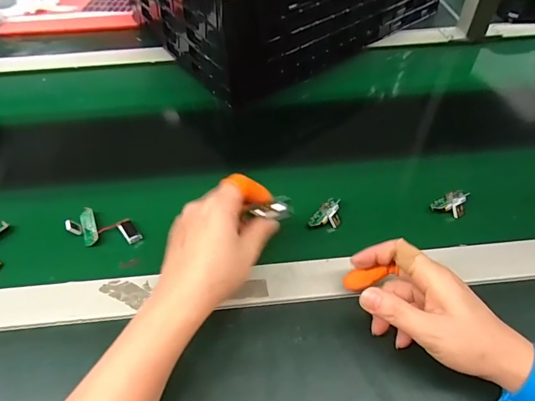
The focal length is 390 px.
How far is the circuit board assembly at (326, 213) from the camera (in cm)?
42.8
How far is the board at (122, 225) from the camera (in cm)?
41.5
